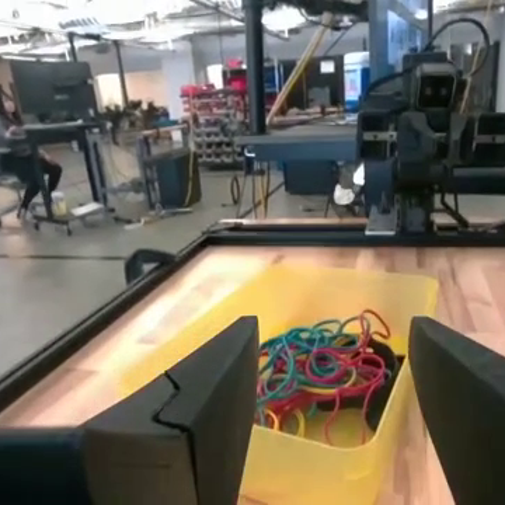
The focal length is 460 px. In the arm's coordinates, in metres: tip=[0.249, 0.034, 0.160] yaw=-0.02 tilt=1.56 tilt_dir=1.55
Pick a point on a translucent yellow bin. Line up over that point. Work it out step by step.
Translucent yellow bin: pixel (300, 470)
Going straight down, the gripper lands: below the picture
Gap right in the picture ≈ -0.015 m
Gap up in the picture ≈ 0.094 m
Picture right, in the arm's axes = (cos(yaw), sin(yaw)) = (cos(-0.02), sin(-0.02)) = (1.000, -0.020)
Picture up, in the arm's axes = (-sin(yaw), cos(yaw)) = (0.020, 1.000)
Move = gap right × picture right + gap up × picture up = -0.015 × (1.000, -0.020) + 0.094 × (0.020, 1.000) = (-0.013, 0.094) m
Goal = tip + move = (0.249, 0.034) + (-0.013, 0.094) = (0.236, 0.128) m
Distance to move = √((-0.013)² + 0.094²) = 0.095 m
Already lined up (within 0.02 m)? 0.095 ≥ 0.02, so no
